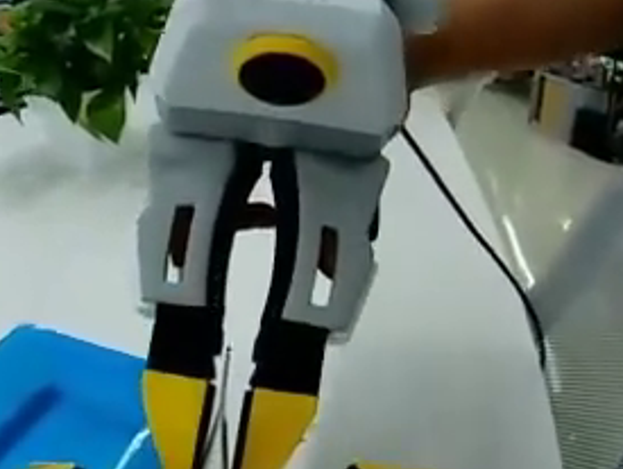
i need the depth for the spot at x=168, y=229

15.1 cm.

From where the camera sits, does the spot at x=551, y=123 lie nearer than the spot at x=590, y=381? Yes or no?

No.

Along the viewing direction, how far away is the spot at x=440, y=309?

41.7 cm.

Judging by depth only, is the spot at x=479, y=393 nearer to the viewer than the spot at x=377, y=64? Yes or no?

No.

